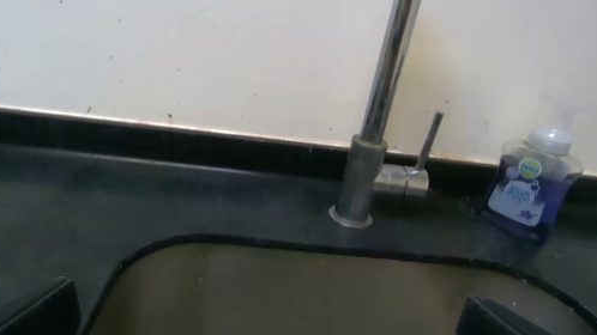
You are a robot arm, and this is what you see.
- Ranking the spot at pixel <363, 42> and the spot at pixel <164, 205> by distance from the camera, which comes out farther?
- the spot at pixel <363, 42>
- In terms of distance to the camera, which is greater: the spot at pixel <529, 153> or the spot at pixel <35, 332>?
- the spot at pixel <529, 153>
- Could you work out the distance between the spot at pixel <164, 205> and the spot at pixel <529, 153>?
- approximately 0.37 metres
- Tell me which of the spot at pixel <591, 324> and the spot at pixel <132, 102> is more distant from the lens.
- the spot at pixel <132, 102>
